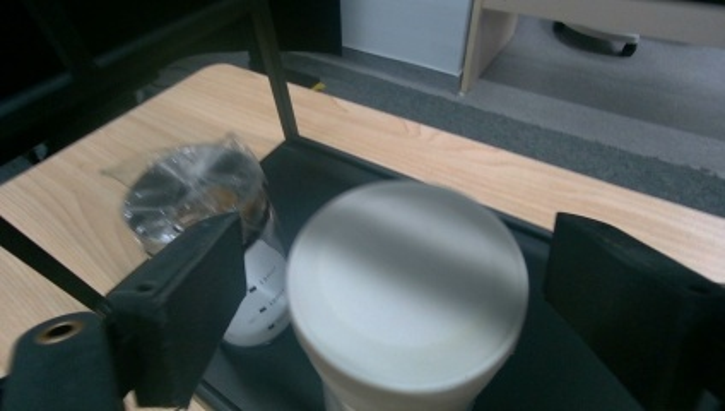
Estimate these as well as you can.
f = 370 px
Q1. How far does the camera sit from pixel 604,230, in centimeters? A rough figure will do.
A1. 8

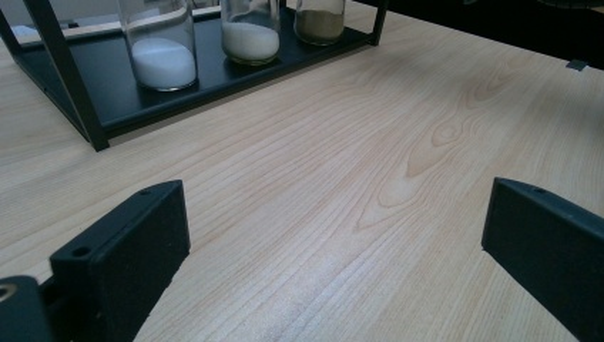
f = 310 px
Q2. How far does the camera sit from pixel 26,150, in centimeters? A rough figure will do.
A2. 23

